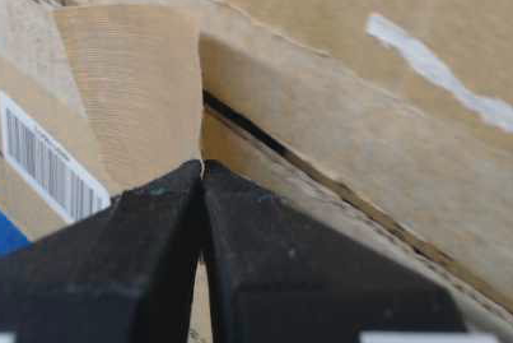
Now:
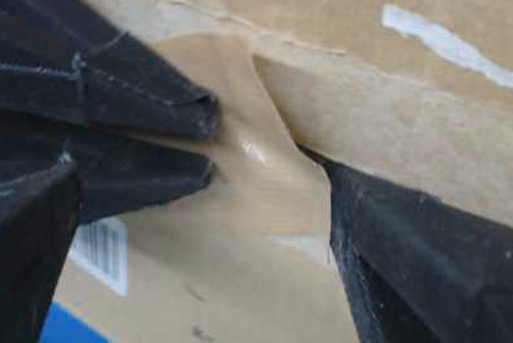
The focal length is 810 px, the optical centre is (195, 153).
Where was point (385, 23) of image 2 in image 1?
[369, 31]
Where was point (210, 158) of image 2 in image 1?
moved
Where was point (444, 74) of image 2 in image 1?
[418, 89]
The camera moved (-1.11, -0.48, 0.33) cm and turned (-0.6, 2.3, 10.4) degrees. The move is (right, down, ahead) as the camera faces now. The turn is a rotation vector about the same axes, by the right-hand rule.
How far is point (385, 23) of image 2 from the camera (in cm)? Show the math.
Match in image 1: (369, 31)
Lens distortion: small
Corrected for the turn = (369, 31) rotated by (0.6, -2.3, -10.4) degrees = (310, -3)
Shift in x = 310 - 385 = -75 px
Pixels from centre = 310 - 195 = 115 px
Depth = (focal length * move right - pixels from centre * move ahead) / shift = (810 * (-1.11) - 115 * 0.33) / (-75) = (-899.1 - 37.95) / (-75) = -937.05 / (-75) = 12.5 cm
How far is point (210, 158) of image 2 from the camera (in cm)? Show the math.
Match in image 1: it moved, so can't triangulate
Depth by eye ~ 15.9 cm
